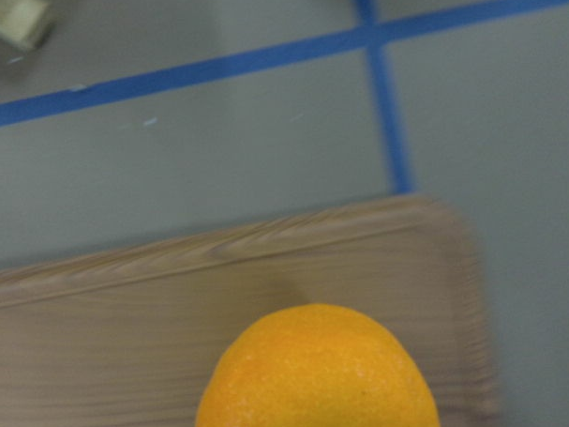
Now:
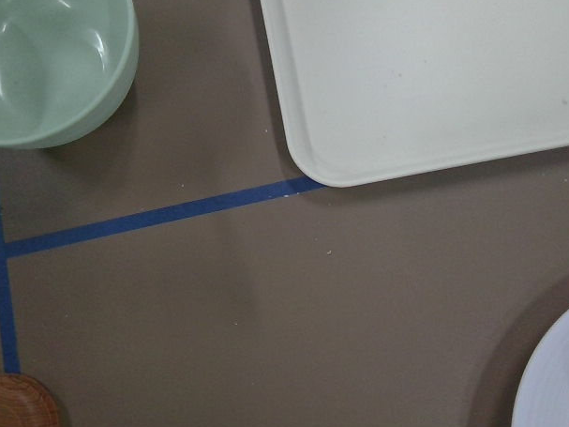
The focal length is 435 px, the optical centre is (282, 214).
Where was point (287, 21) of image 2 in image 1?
out of view
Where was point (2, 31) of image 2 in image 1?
out of view
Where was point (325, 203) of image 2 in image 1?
out of view
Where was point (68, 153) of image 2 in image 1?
out of view
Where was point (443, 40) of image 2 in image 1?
out of view
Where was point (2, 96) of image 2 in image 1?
out of view
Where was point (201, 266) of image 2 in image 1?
out of view
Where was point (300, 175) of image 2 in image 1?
out of view
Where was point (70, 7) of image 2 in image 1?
out of view
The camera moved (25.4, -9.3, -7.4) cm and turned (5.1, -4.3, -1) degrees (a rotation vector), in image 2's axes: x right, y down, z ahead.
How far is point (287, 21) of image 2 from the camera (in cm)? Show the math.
In image 1: out of view, so can't triangulate
Depth ≈ 29.5 cm
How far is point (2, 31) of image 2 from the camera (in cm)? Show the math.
In image 1: out of view, so can't triangulate
Depth ≈ 28.1 cm
